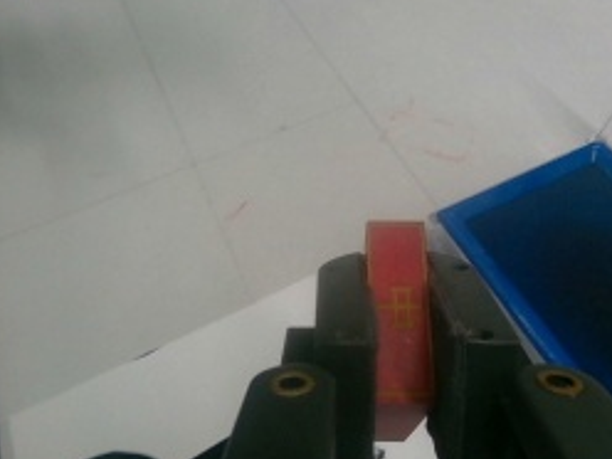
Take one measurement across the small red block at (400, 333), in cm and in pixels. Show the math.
Physical span ≈ 4.0 cm
Edges: (394, 222), (407, 436)
Span in the image = √((407 - 394)² + (436 - 222)²) = 214 px
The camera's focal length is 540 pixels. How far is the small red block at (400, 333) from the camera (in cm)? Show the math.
Depth = focal length · physical span / span in the image = 540 · 4.0 / 214 = 10.1 cm
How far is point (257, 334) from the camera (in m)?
0.21
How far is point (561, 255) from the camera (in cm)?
20.4
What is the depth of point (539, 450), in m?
0.06
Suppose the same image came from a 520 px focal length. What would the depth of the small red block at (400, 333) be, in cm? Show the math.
Depth = focal length · physical span / span in the image = 520 · 4.0 / 214 = 9.7 cm
